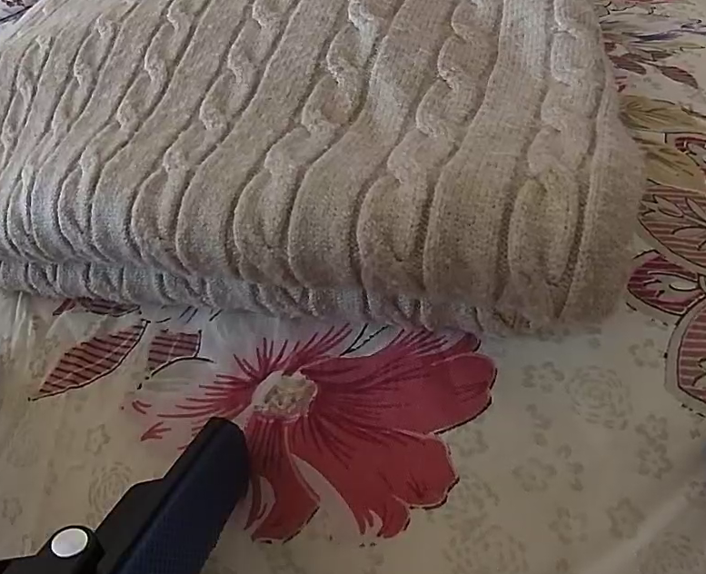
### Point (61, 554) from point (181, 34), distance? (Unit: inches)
5.2in

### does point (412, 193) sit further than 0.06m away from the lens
yes

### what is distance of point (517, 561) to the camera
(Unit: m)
0.090m

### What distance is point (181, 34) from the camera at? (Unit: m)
0.144m

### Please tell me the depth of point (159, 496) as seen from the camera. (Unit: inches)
3.4in

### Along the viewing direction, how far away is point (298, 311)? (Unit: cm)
13.1cm

